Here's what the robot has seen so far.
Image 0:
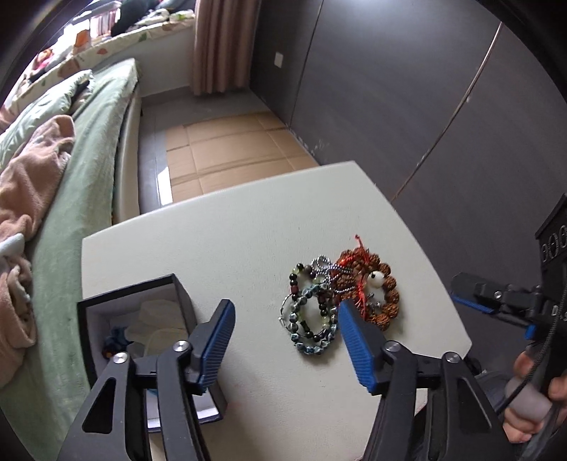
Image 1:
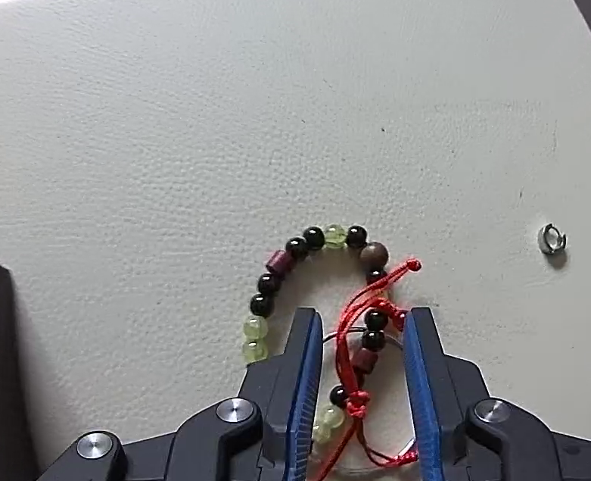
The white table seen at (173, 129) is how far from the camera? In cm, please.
15.8
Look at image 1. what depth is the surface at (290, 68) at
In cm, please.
17.2
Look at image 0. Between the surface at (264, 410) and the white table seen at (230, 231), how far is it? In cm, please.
19.1
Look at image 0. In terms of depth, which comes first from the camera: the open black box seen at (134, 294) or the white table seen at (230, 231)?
open black box
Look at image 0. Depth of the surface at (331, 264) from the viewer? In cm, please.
23.8
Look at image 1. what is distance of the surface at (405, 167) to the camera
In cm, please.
17.1
